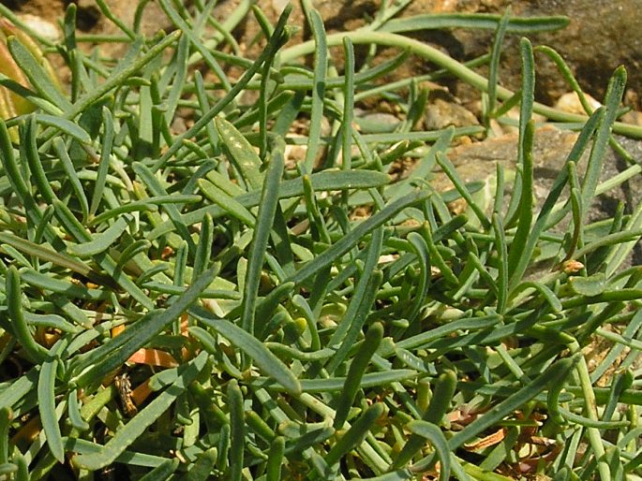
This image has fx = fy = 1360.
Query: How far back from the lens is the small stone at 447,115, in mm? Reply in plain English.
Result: In camera coordinates, the small stone at 447,115 has a depth of 382 millimetres.
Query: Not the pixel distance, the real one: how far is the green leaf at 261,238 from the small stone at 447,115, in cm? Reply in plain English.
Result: The estimated distance from the small stone at 447,115 to the green leaf at 261,238 is 14 centimetres.
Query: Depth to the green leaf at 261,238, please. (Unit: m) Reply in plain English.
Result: Seen from the camera, the green leaf at 261,238 lies at a depth of 0.25 metres.
